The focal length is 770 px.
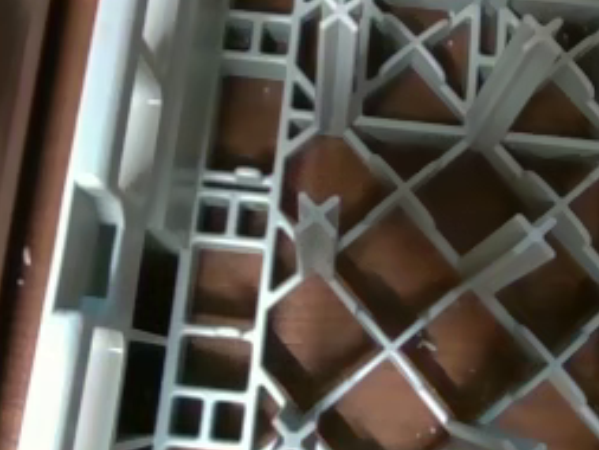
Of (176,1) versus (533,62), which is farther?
(176,1)

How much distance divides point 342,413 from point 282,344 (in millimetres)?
31

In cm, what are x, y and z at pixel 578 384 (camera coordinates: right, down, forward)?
(9.7, 5.5, 26.1)

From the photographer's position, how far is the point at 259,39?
0.909ft

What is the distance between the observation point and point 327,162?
27.6cm

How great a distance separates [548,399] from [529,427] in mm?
12

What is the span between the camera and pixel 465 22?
27.8cm

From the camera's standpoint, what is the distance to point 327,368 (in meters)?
0.266

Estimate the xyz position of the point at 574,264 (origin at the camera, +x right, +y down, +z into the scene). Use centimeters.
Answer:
(9.7, 1.4, 26.6)

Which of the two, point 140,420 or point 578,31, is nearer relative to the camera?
point 140,420

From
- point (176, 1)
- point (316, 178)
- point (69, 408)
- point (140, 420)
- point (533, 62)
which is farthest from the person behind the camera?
point (316, 178)

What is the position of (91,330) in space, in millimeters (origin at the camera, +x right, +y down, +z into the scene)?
(-48, 24, 181)

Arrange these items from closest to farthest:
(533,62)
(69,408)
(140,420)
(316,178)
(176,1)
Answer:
(69,408), (533,62), (176,1), (140,420), (316,178)

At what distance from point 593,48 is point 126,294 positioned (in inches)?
7.34

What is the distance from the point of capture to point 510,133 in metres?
0.267

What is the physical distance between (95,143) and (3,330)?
12.0 cm

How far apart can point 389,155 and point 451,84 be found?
35mm

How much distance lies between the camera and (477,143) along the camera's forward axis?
265 mm

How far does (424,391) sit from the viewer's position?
255 millimetres

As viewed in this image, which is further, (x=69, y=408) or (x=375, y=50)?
(x=375, y=50)

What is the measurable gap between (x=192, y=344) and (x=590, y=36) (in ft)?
0.586

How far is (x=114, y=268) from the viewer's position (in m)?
0.198

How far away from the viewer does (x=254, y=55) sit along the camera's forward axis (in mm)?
275
